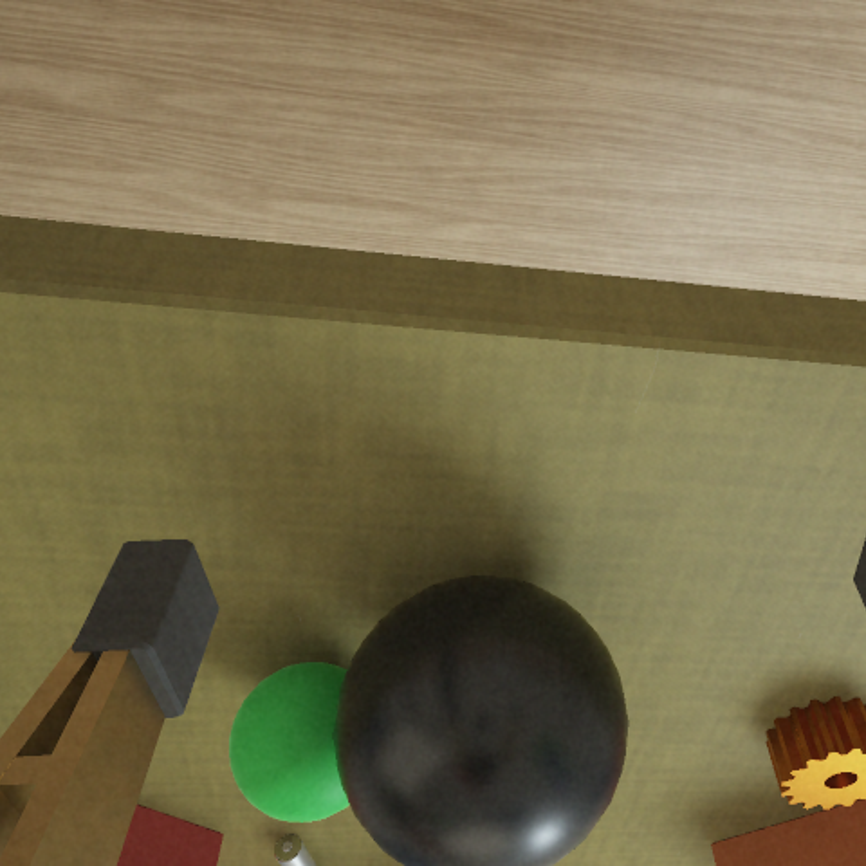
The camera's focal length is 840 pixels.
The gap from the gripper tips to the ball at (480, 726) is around 8.8 cm.
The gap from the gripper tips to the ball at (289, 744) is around 14.8 cm.
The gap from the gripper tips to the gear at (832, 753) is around 21.1 cm.
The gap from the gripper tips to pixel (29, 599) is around 18.5 cm.
